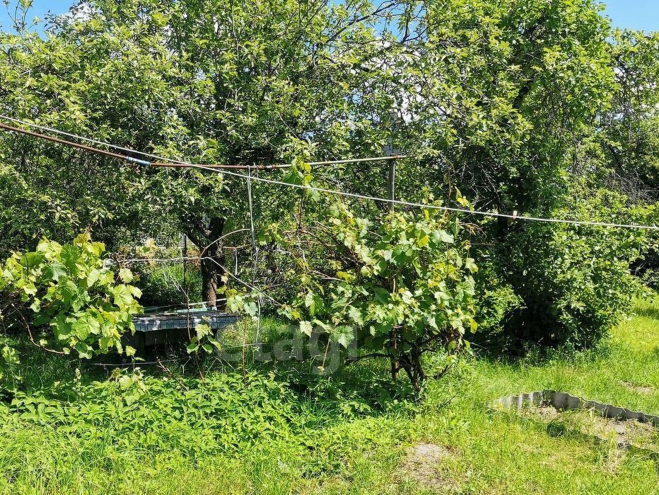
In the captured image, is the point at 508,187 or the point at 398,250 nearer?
the point at 398,250

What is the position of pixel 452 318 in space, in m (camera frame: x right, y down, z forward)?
(1.01, 0.59, 4.84)

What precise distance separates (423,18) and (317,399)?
14.1ft

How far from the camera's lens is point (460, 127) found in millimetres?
6624

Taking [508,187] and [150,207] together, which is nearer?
[150,207]

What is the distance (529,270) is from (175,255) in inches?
172

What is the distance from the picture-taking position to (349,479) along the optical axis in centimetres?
385

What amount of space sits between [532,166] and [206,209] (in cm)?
391

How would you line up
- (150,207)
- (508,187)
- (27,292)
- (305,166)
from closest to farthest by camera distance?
1. (27,292)
2. (305,166)
3. (150,207)
4. (508,187)

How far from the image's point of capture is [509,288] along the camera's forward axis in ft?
23.7

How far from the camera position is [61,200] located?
553 cm

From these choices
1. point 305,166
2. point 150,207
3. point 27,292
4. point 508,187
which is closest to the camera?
point 27,292

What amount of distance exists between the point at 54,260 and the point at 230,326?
9.35 feet

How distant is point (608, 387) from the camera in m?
6.37

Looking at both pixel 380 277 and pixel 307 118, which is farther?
pixel 307 118

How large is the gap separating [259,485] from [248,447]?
0.40 m

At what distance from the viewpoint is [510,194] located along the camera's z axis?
7.42m

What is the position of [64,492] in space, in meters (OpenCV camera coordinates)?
(-1.57, 1.45, 3.29)

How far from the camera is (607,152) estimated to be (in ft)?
37.3

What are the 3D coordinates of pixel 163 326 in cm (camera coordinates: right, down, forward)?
(-172, 81, 584)

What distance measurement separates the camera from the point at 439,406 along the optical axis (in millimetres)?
5077

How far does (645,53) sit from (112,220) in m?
6.66

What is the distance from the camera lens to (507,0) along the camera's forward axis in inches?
275
